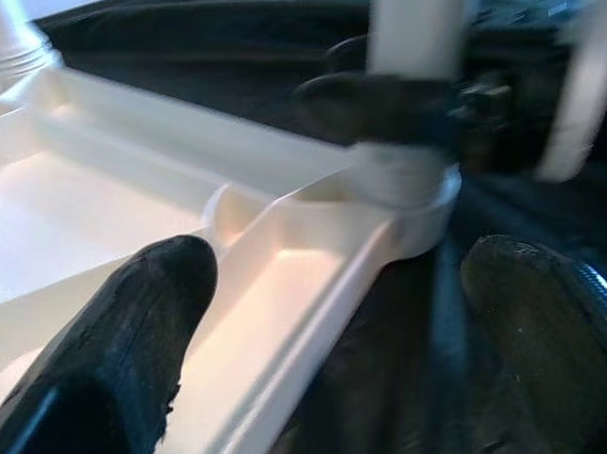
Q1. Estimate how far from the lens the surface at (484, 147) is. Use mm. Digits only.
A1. 150

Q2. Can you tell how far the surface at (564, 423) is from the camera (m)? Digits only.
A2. 0.071

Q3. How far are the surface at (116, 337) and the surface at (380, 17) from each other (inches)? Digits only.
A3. 5.7

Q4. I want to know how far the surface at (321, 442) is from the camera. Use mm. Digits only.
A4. 158

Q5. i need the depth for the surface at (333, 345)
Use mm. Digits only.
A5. 183

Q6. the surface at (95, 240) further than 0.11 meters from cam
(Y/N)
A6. Y

